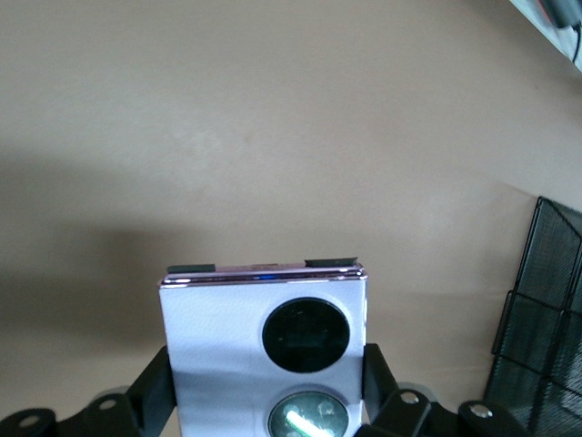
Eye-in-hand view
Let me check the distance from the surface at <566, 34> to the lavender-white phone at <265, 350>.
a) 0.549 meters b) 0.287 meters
a
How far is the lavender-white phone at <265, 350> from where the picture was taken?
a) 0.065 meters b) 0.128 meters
b
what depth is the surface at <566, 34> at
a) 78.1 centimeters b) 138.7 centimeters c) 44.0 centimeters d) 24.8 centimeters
c
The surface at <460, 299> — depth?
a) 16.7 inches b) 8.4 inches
a
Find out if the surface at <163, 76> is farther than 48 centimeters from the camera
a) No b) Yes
a
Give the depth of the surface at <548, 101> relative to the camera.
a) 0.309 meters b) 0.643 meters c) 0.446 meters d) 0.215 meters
c
